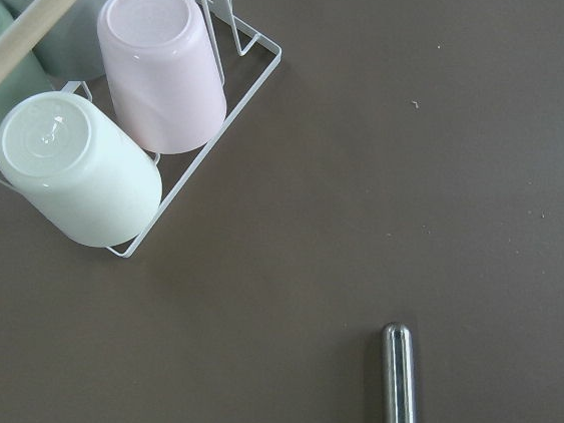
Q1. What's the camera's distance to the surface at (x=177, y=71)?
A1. 25.6 cm

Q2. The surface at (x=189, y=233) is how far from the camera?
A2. 38.8 cm

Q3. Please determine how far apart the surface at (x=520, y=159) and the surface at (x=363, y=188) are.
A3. 14.7 cm

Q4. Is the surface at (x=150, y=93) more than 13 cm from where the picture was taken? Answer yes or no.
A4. yes

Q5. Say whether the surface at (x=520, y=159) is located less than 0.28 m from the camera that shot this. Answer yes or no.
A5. no

